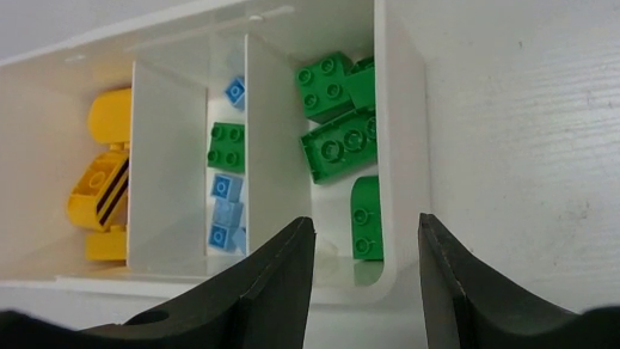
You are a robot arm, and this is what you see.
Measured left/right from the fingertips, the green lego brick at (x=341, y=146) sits eighteen millimetres to the left.
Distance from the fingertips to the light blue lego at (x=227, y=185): one hundred eighty-nine millimetres.
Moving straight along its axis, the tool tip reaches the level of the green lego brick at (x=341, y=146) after one hundred six millimetres.
